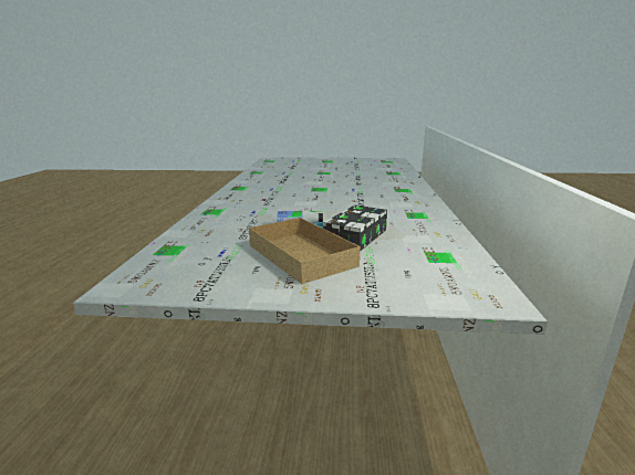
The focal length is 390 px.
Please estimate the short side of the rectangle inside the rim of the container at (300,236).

15 centimetres

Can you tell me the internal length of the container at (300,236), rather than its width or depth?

25 centimetres

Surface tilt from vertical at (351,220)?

90°

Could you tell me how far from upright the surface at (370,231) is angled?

0°

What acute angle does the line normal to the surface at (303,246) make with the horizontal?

90°

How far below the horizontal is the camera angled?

21°

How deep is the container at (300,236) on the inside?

5 centimetres

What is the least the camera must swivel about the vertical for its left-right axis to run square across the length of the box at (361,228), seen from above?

30°

